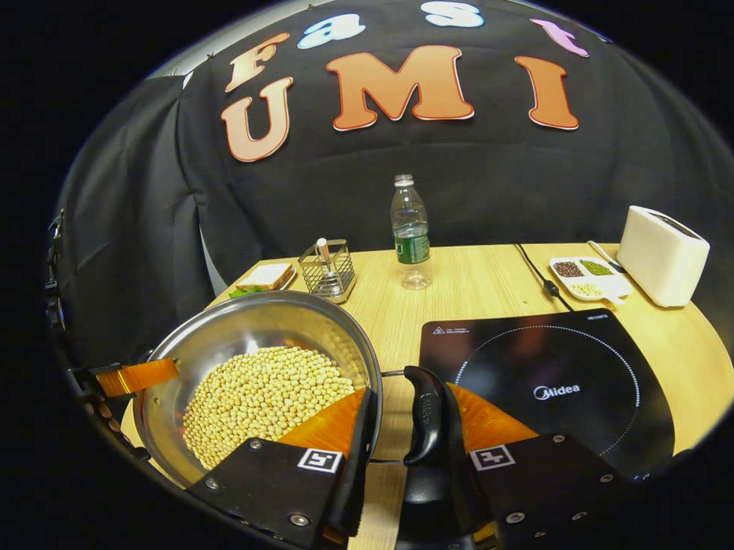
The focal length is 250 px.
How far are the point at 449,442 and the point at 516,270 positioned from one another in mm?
506

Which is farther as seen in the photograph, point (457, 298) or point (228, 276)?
point (228, 276)

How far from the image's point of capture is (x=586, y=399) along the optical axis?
13.6 cm

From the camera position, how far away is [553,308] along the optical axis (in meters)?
0.330

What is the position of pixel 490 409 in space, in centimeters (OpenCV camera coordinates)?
(5.7, 7.4, 9.1)

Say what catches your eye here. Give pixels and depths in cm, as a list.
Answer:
- pot (233, 336): 25.7 cm
- cooktop (546, 383): 18.0 cm

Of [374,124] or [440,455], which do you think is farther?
[374,124]

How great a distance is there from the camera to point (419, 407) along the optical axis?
105mm

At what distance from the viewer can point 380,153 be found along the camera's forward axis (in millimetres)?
581

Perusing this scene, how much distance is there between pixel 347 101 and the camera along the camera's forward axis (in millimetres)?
512

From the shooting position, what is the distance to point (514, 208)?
0.563 meters

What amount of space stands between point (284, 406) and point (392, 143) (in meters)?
0.660

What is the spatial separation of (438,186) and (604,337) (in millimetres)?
550

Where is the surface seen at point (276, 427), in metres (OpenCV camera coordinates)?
(-0.086, 0.149, 0.166)

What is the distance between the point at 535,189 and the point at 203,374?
2.702 feet

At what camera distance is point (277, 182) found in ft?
2.253

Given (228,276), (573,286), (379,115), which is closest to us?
(573,286)

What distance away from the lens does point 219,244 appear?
831 mm
